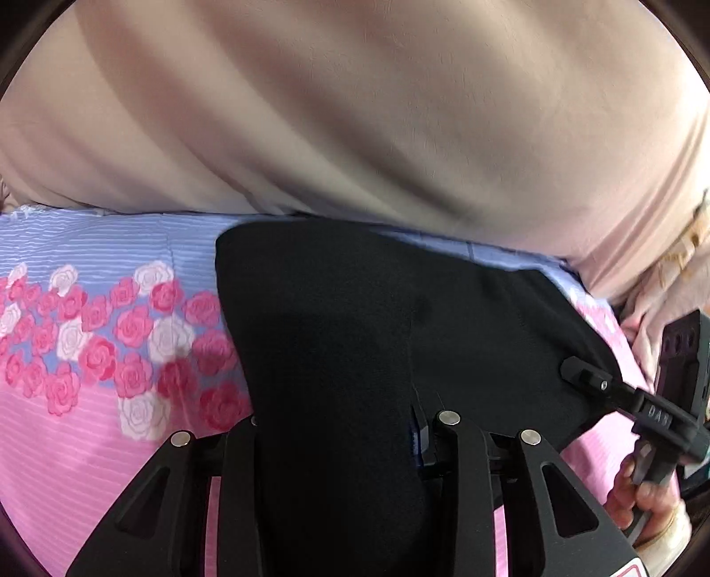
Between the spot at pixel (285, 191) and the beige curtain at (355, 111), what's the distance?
9.6 cm
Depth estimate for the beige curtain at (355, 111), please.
13.7 cm
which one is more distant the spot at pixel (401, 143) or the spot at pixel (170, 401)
The spot at pixel (401, 143)
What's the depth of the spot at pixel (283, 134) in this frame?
15.3 cm
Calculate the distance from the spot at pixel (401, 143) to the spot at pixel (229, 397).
18.7 cm
